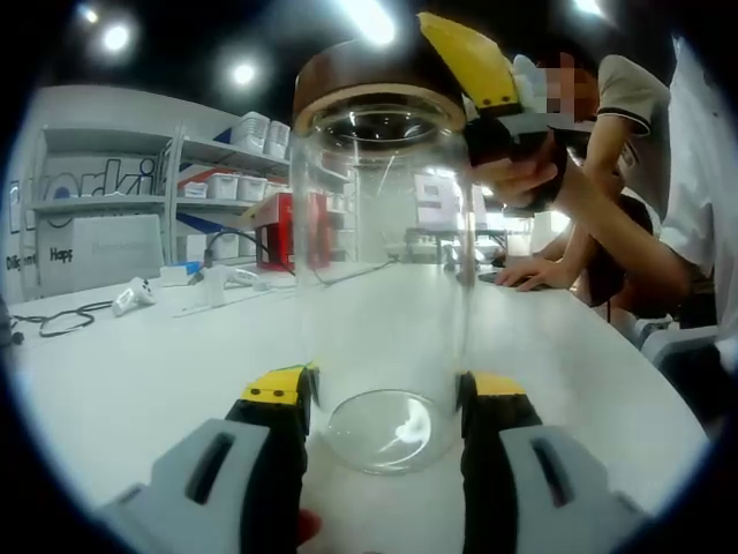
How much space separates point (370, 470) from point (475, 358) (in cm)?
15.0

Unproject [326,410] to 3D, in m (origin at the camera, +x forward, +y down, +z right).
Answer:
(0.113, 0.068, -0.027)

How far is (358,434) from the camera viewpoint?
0.094m

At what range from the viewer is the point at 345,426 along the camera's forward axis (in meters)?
0.100

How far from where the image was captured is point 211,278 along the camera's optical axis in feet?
1.109

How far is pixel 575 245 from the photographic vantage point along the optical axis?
0.423m

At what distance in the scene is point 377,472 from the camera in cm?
8.5

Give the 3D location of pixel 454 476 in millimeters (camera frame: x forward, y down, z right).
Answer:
(82, 90, 35)

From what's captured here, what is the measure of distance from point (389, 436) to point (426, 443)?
1.7 cm

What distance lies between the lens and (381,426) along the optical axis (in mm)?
99

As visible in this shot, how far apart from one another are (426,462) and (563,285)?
1.716ft

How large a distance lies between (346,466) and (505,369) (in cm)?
14.9

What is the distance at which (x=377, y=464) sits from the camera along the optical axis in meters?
0.085

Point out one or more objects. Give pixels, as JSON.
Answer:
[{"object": "coffee can", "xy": [383, 277]}, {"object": "white table", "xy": [138, 369]}]

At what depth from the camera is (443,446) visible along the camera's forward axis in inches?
3.67
